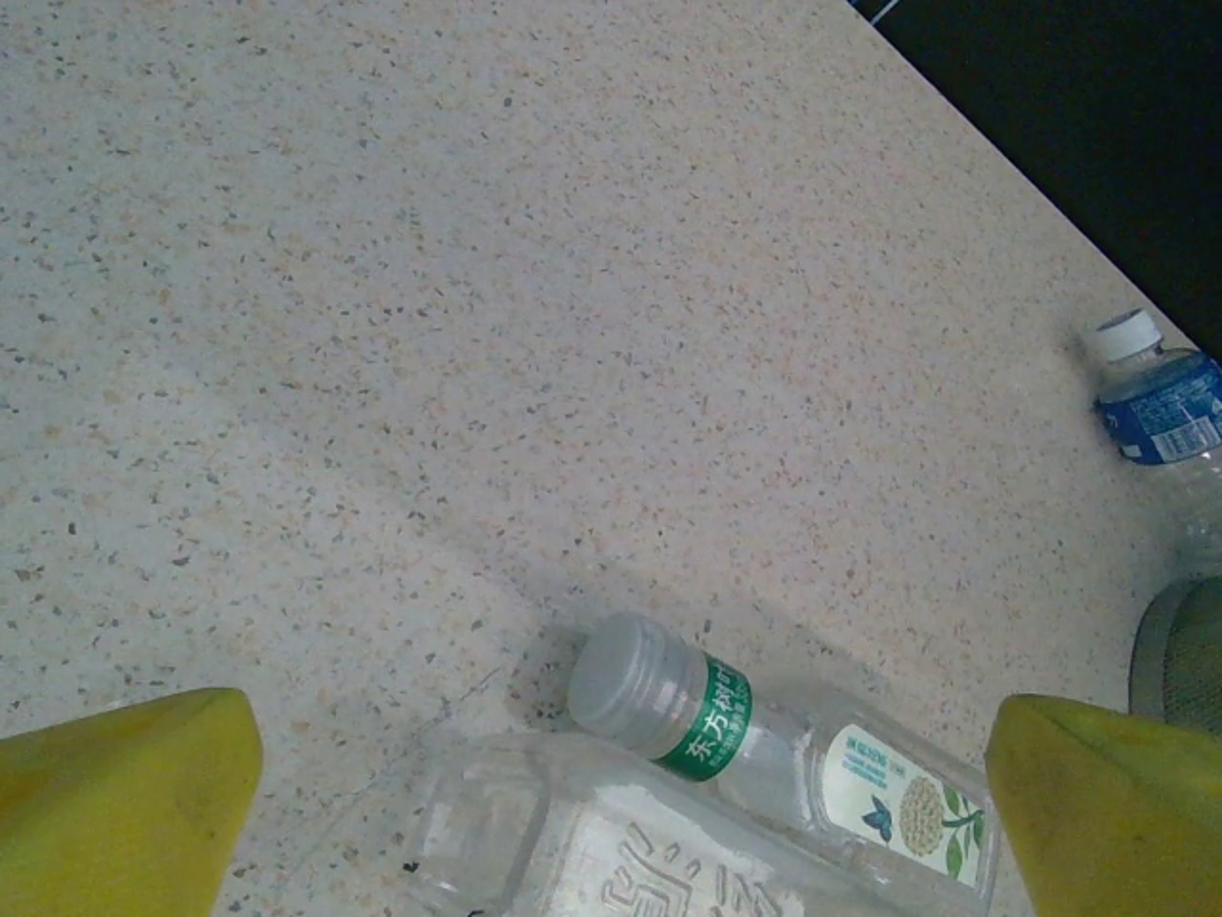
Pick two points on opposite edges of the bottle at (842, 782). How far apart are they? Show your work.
True size ≈ 16.5 cm
Opposite edges: (590, 639), (993, 868)
Size in pixels = √((993 - 590)² + (868 - 639)²) = 464 px
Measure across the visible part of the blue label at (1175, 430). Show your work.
True size ≈ 4.7 cm
Opposite edges: (1157, 385), (1187, 458)
Size in pixels = √((1187 - 1157)² + (458 - 385)²) = 79 px
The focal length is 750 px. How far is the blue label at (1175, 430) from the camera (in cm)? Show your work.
Depth = focal length · true size / size in pixels = 750 · 4.7 / 79 = 44.6 cm
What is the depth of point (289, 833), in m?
0.211
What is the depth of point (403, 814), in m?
0.226
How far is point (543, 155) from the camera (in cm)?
31.7
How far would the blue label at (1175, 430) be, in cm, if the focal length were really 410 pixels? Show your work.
Depth = focal length · true size / size in pixels = 410 · 4.7 / 79 = 24.4 cm
